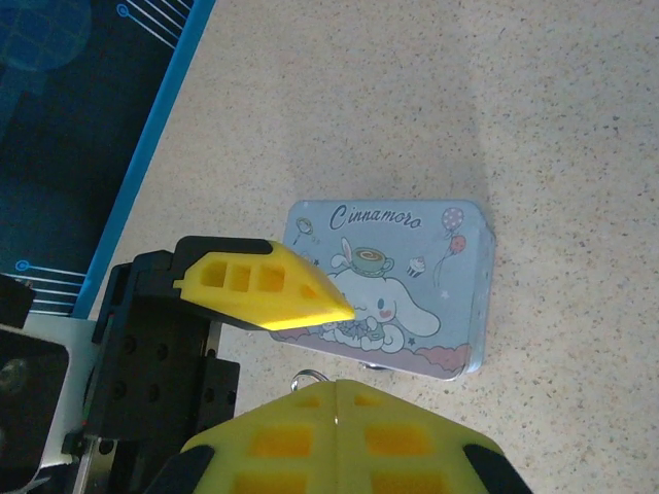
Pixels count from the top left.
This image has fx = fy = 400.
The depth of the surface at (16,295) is 11.7 cm.
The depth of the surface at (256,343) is 45.9 cm.
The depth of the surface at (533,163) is 34.4 cm.
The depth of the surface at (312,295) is 14.6 cm.
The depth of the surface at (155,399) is 15.9 cm.
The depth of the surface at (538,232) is 33.1 cm.
